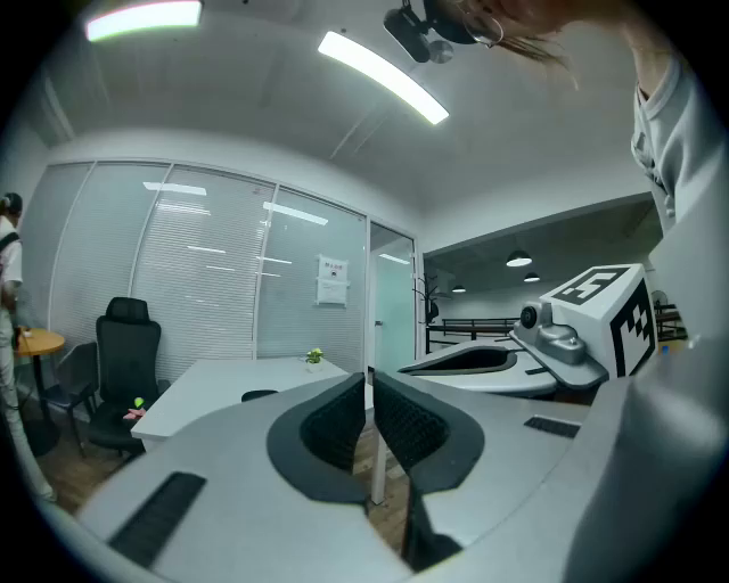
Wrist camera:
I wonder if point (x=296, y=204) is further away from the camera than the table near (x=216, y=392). Yes
